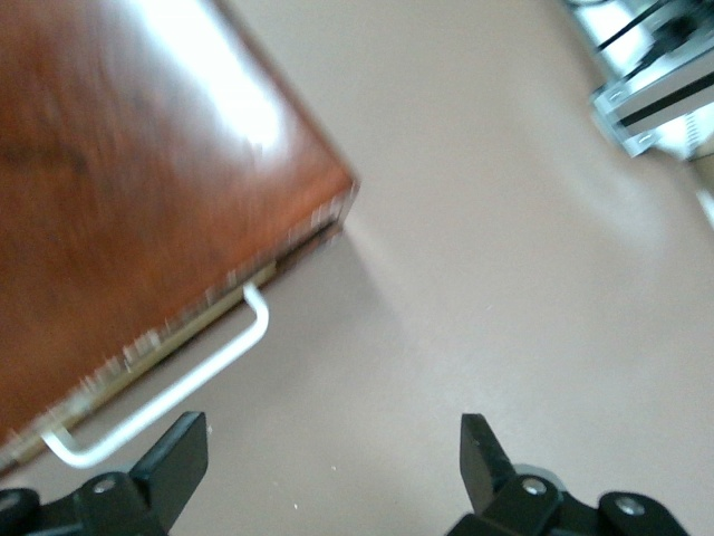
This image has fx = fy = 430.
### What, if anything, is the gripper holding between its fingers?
Nothing at all.

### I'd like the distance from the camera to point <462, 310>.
46.7 cm

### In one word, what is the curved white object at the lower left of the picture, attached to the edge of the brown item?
Handle

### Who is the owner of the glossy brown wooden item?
The photo does not show who owns the glossy brown wooden item.

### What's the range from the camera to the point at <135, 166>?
23.1 cm

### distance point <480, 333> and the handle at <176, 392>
31.1 cm

